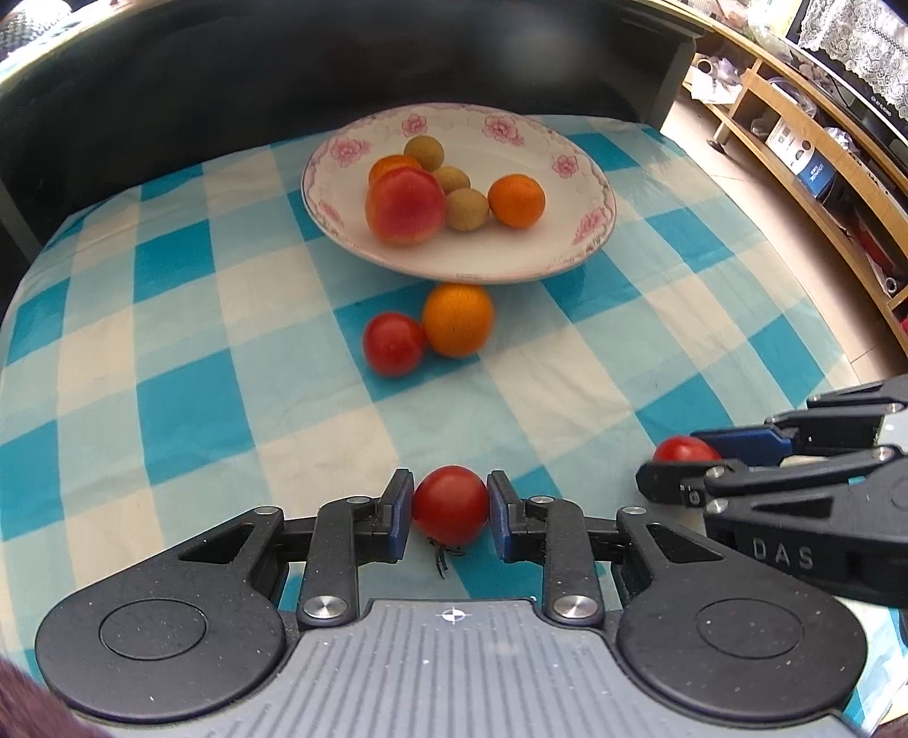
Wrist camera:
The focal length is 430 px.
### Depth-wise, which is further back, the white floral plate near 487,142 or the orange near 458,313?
The white floral plate, I'd say.

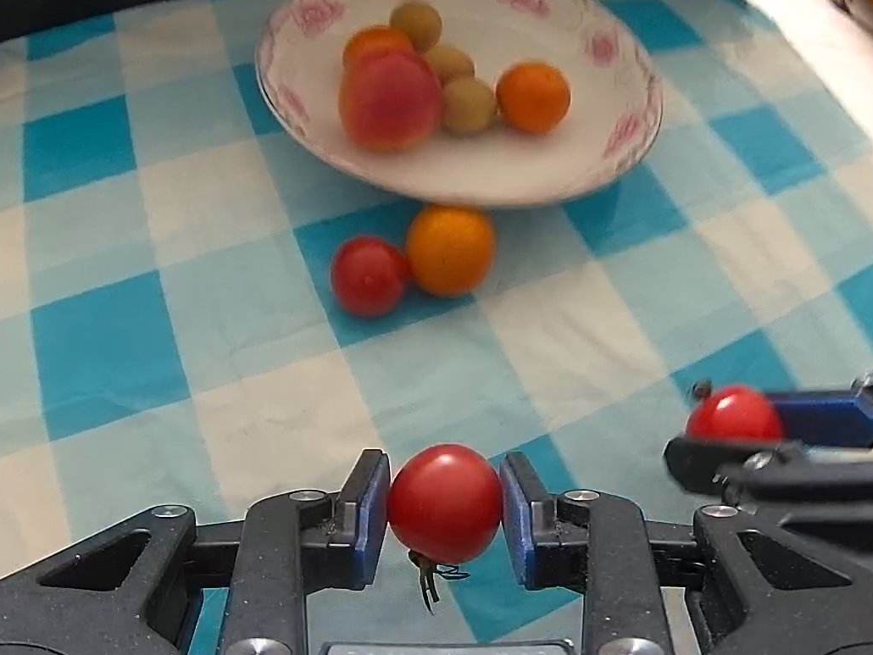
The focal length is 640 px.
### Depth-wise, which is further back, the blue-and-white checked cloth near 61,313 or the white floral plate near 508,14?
The white floral plate, I'd say.

